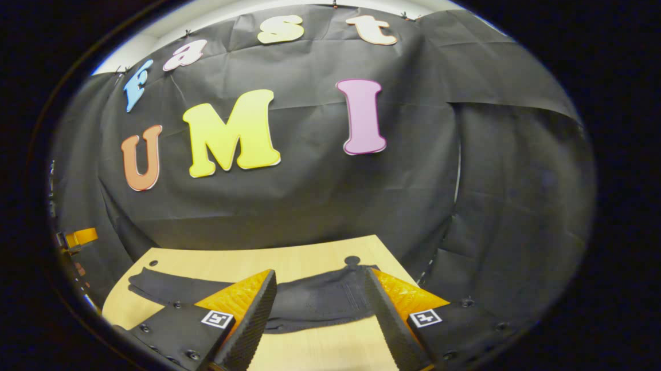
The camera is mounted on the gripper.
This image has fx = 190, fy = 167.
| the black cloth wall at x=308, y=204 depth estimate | 604 mm. |
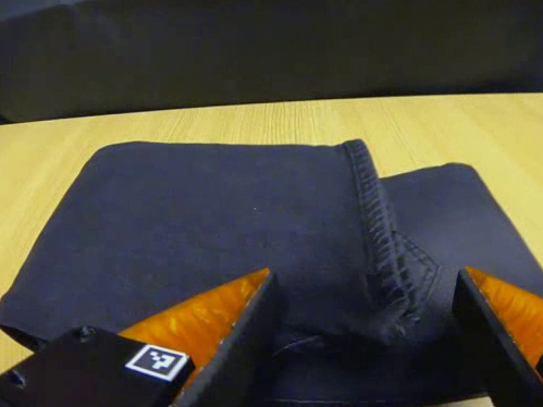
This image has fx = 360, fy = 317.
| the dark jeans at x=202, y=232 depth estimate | 258 mm. |
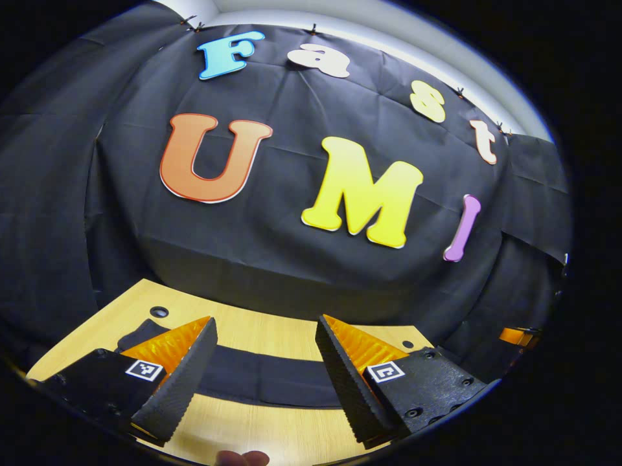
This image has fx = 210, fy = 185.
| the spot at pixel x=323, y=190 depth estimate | 578 mm. |
